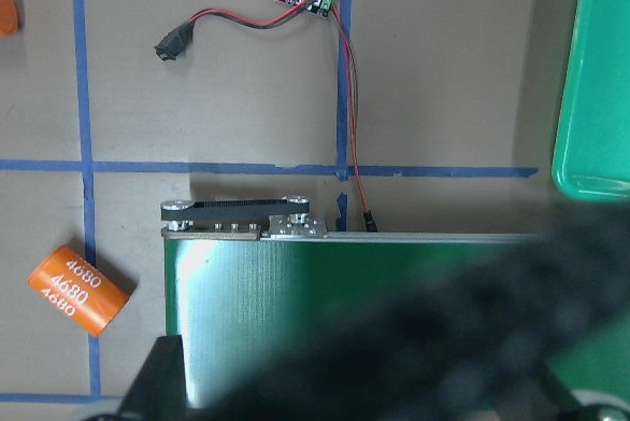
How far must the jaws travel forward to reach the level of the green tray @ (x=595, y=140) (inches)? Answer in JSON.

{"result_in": 12.2}

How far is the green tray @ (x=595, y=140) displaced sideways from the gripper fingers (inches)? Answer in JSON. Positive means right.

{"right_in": 10.6}

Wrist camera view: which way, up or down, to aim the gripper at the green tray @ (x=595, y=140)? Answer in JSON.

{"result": "up"}

